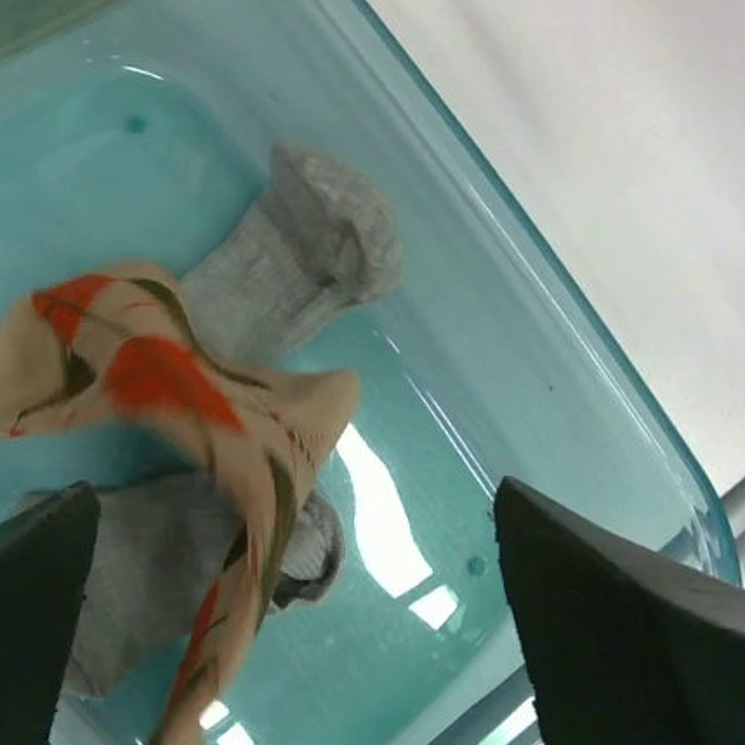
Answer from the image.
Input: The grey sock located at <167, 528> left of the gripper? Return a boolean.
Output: true
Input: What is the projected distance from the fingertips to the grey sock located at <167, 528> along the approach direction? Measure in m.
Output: 0.048
